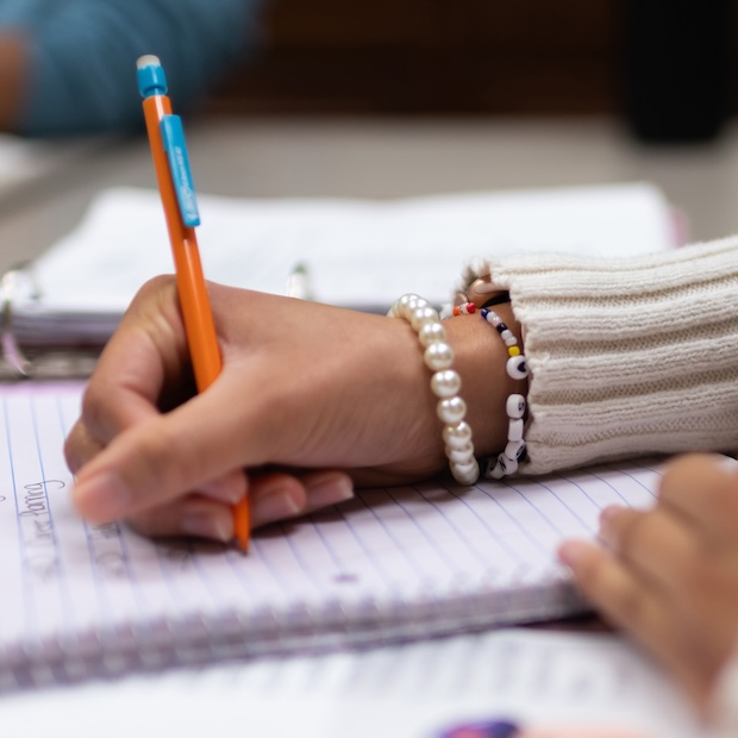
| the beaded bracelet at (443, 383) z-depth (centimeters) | 42 |
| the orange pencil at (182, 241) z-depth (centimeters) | 42 |
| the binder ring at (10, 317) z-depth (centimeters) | 55 |
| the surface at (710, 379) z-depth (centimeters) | 45 |
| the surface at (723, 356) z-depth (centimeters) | 45 |
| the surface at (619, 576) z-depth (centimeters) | 37 |
